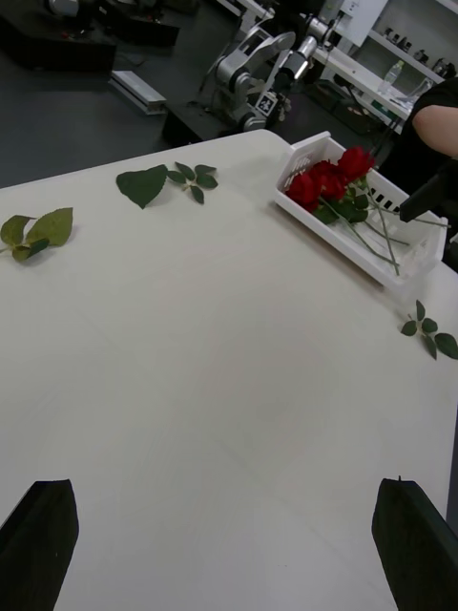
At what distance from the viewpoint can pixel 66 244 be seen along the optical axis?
1.622 feet

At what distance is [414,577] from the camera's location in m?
0.090

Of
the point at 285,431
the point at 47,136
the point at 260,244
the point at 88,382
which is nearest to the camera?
the point at 88,382

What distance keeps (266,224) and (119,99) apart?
90.35 inches

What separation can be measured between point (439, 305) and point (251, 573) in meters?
0.725

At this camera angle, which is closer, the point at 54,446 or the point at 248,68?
the point at 54,446

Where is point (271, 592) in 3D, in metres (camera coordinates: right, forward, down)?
(0.040, 0.336, 0.261)

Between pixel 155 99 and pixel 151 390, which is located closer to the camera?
pixel 151 390

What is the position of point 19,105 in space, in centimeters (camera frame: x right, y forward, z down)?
(-112.2, 200.1, -108.5)

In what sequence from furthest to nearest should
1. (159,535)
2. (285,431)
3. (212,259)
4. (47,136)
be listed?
(47,136)
(212,259)
(285,431)
(159,535)

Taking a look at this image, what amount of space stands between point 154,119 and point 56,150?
86.8 centimetres

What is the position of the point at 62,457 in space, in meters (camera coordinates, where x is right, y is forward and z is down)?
(-0.148, 0.335, 0.137)

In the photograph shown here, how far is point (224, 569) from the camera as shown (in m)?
0.332

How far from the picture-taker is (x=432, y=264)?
0.720 meters

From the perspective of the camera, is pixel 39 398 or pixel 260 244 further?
pixel 260 244

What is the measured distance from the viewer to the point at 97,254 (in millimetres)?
507

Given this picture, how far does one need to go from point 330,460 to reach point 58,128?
221.2cm

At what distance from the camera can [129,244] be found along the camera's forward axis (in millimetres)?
546

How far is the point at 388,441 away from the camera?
1.695ft

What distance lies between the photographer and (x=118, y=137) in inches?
87.25

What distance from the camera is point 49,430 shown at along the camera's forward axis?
34.4 centimetres

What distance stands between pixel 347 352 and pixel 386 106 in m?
2.622
